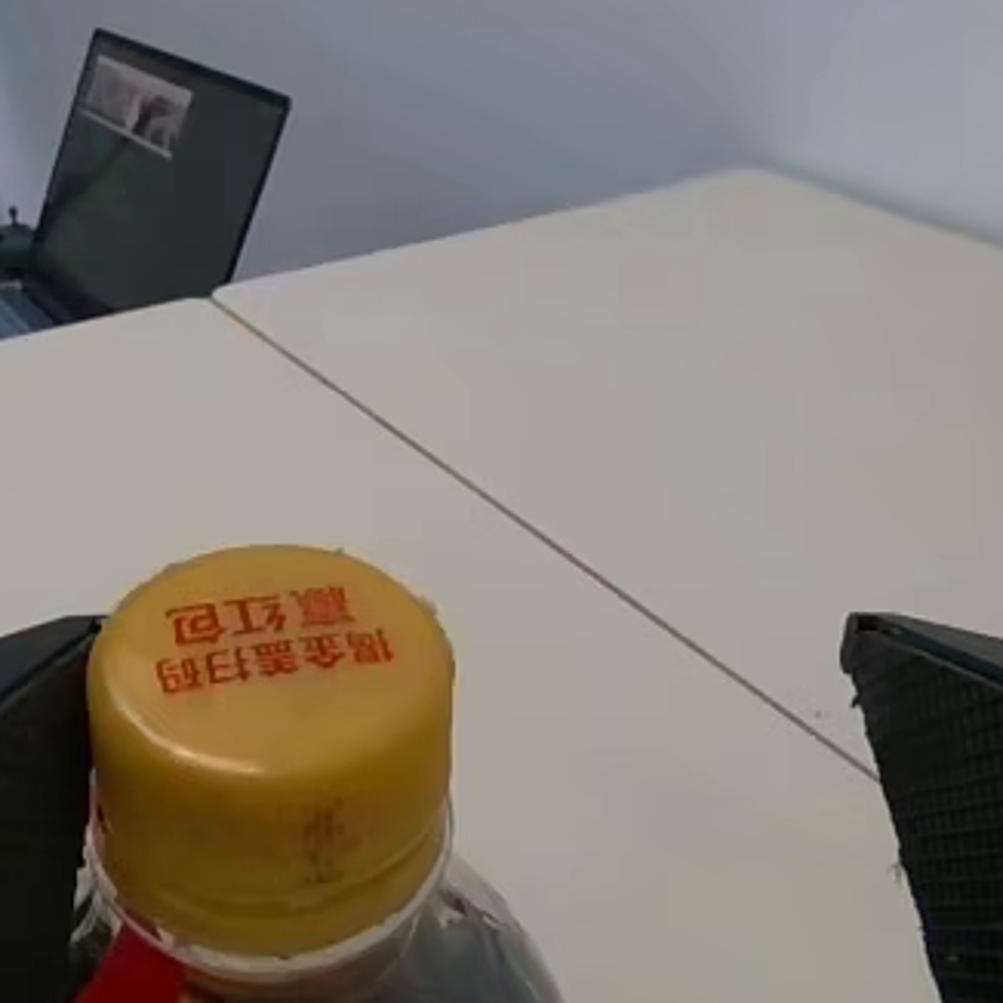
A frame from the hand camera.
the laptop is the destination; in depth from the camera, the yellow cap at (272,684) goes farther
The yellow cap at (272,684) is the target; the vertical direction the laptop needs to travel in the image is down.
